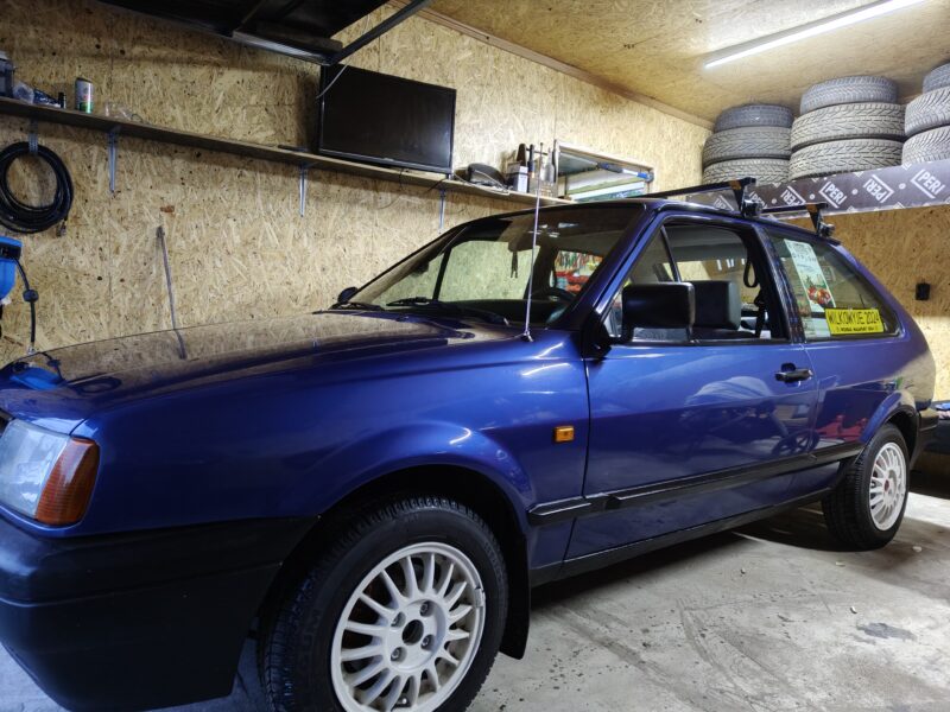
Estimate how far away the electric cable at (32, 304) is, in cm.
251.5
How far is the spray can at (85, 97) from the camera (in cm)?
262.1
